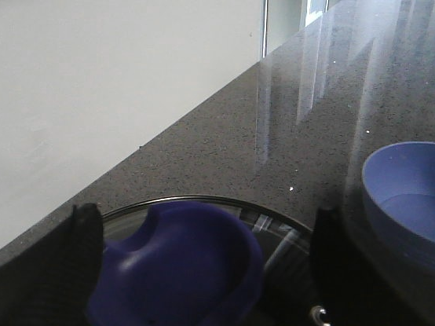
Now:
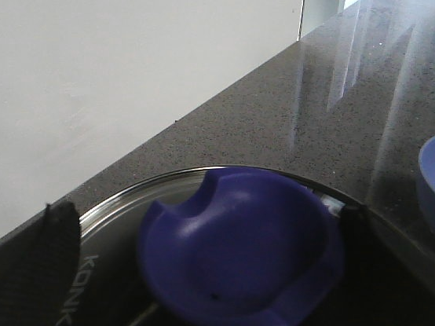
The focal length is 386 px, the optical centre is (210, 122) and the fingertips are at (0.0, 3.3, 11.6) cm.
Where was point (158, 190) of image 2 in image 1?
[115, 224]
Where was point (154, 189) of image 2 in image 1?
[111, 223]
